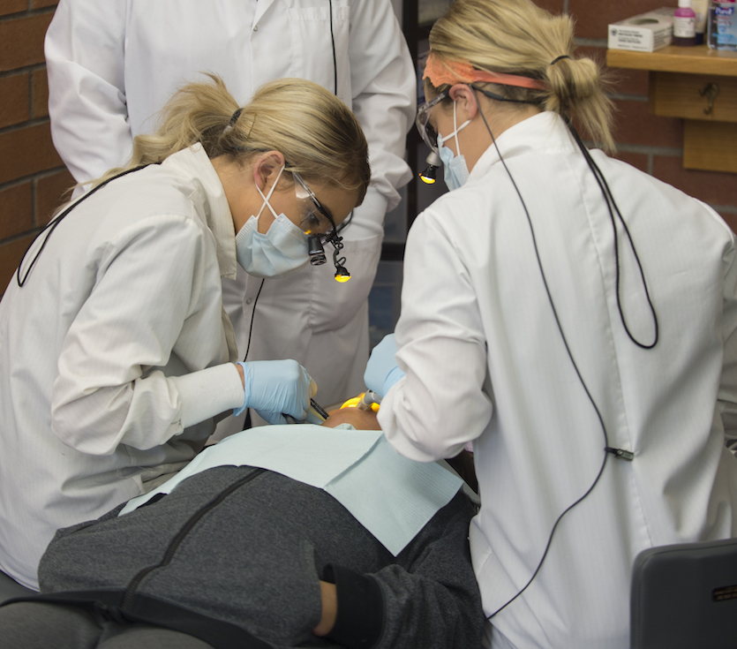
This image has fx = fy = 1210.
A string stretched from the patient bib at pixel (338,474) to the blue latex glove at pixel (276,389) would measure twenty-five centimetres.
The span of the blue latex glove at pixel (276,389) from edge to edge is ten centimetres.
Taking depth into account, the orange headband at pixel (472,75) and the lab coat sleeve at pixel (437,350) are forty centimetres apart.
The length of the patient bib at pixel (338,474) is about forty-five centimetres.
